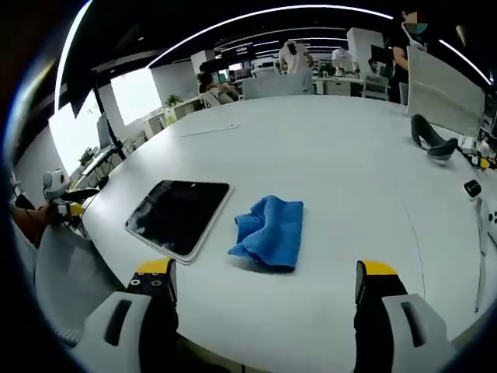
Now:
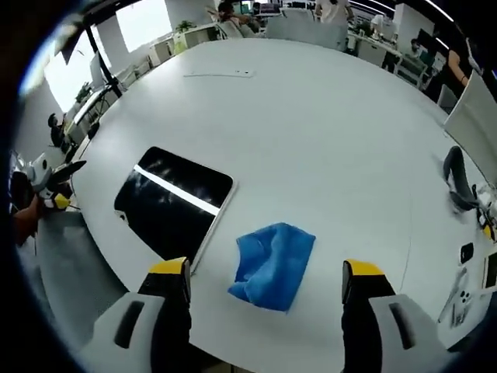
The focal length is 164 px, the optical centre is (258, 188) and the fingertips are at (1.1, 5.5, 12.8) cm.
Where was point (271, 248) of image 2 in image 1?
[265, 215]
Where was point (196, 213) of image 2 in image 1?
[198, 214]
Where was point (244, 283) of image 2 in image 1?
[243, 242]
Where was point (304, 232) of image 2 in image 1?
[292, 203]
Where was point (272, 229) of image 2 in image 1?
[263, 201]
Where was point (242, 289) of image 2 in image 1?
[242, 247]
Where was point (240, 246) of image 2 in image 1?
[238, 221]
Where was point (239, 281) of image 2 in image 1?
[239, 243]
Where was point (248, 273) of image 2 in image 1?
[247, 236]
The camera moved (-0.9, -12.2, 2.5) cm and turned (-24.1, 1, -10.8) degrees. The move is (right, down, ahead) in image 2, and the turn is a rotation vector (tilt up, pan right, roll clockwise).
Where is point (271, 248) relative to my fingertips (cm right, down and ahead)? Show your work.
Same point in image 1: (265, 215)
Lens distortion: small
Corrected for the turn = (265, 215) rotated by (24.1, -1, 10.8) degrees = (264, 146)
Parallax in y = 146 - 248 = -102 px
Pixels from centre = 146 - 188 = -42 px
Depth = (focal length * move down - pixels from centre * move ahead) / parallax = (164 * (-12.2) - (-42) * 2.5) / (-102) = (-2000.8 - (-105)) / (-102) = -1895.8 / (-102) = 18.6 cm
Right of the camera: about 1.7 cm
Down from the camera: about 7.2 cm
Offset = (right, down, depth) - fingertips = (1.7, 7.2, 18.6) - (1.1, 5.5, 12.8) = (0.6, 1.7, 5.8) cm
Would closing now pinch that exact spot? no
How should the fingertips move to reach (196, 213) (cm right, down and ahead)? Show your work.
Same point in image 1: (198, 214)
Lens distortion: small
Corrected for the turn = (198, 214) rotated by (24.1, -1, 10.8) degrees = (195, 131)
Parallax in y = 131 - 213 = -82 px
Pixels from centre = 131 - 188 = -57 px
Depth = (focal length * move down - pixels from centre * move ahead) / parallax = (164 * (-12.2) - (-57) * 2.5) / (-82) = (-2000.8 - (-142.5)) / (-82) = -1858.3 / (-82) = 22.7 cm
Right of the camera: about -9.0 cm
Down from the camera: about 3.6 cm
Offset = (right, down, depth) - fingertips = (-9.0, 3.6, 22.7) - (1.1, 5.5, 12.8) = (-10.1, -1.9, 9.9) cm
Would closing now pinch that exact spot? no
